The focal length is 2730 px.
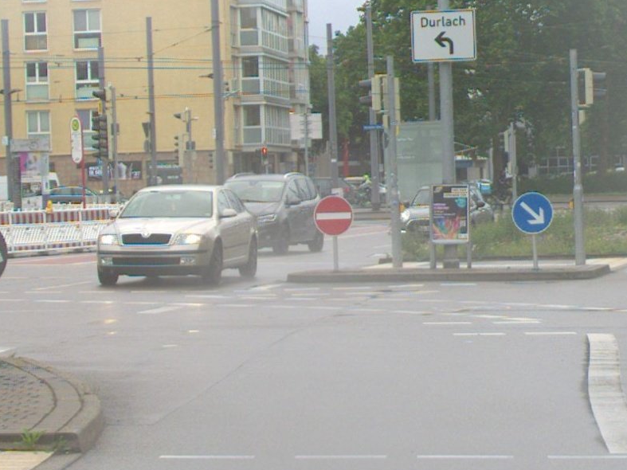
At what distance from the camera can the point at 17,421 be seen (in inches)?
629

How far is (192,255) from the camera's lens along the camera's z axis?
39.7m

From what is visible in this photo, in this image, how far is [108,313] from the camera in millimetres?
30595

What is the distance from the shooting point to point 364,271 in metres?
39.5

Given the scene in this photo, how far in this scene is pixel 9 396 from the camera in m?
17.9

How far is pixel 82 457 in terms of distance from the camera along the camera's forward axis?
14996mm

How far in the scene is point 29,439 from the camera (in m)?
15.1
